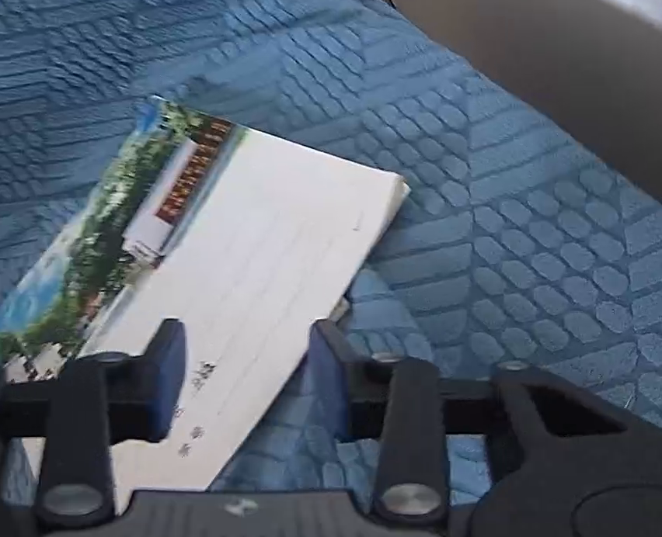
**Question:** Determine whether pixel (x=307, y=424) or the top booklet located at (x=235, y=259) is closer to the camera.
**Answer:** Pixel (x=307, y=424)

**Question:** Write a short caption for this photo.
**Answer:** A gripper reaches toward a paper booklet lying on a blue quilted cover.

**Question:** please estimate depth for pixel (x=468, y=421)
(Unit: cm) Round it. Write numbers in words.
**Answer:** Nine centimetres

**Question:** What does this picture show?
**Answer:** It shows a black gripper over a white booklet with a colourful picture along one end, resting on blue textured fabric.

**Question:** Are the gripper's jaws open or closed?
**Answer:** Open

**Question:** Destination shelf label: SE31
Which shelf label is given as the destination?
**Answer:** The destination shelf label is SE31.

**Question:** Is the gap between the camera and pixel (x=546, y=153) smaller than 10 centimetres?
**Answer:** No

